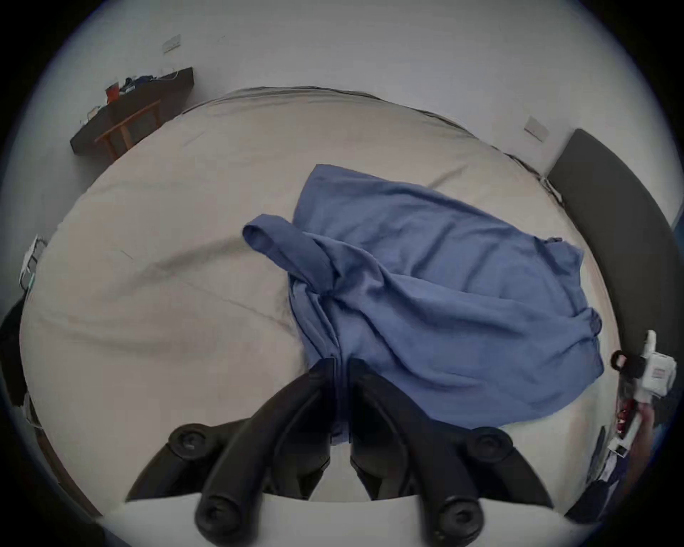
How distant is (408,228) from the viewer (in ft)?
0.702

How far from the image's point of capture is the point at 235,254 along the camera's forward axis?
7.08 inches

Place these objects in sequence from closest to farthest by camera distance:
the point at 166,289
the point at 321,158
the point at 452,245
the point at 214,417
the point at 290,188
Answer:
1. the point at 214,417
2. the point at 166,289
3. the point at 452,245
4. the point at 290,188
5. the point at 321,158

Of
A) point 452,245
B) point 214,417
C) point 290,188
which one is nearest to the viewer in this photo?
point 214,417

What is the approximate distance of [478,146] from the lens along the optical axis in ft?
2.006

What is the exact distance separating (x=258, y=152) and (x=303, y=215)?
196 mm

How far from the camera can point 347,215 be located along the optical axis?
0.709 ft

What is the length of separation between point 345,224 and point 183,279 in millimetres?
175

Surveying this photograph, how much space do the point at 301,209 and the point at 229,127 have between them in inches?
15.68

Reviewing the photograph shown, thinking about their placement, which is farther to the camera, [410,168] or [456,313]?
[410,168]

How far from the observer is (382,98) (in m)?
0.735

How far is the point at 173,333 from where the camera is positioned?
130 millimetres

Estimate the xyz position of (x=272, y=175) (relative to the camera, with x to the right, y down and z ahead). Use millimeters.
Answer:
(-99, -142, 256)

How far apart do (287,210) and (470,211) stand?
25.3 cm

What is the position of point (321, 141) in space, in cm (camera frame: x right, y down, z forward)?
(-4.0, -25.7, 33.6)

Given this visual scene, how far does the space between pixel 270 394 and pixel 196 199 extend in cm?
25.3

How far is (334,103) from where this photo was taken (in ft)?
1.807

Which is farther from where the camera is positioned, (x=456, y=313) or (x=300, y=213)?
(x=300, y=213)

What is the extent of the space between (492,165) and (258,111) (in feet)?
2.571

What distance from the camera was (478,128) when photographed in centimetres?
72.4

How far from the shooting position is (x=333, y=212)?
0.714ft

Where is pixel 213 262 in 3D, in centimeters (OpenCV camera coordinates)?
(-12.6, -1.1, 17.1)
